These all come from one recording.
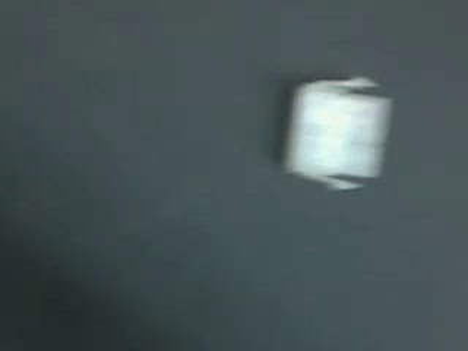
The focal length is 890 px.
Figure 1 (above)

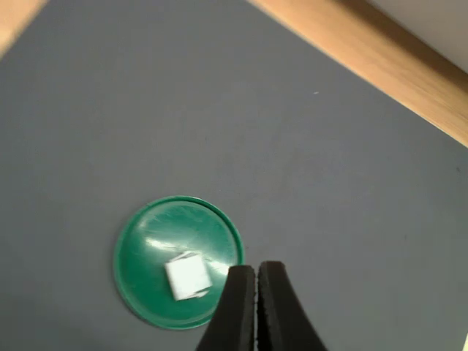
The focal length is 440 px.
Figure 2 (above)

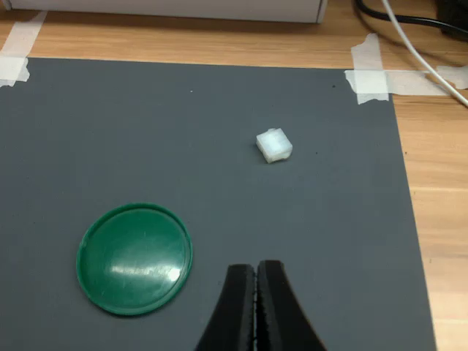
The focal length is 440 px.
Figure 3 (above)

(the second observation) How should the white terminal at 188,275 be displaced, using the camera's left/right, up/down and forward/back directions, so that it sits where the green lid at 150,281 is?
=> left 2.4 cm; down 0.3 cm; back 0.5 cm
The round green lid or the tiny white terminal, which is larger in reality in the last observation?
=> the round green lid
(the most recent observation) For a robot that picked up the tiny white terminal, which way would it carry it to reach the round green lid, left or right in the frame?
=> left
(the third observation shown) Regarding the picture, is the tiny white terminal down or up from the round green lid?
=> up
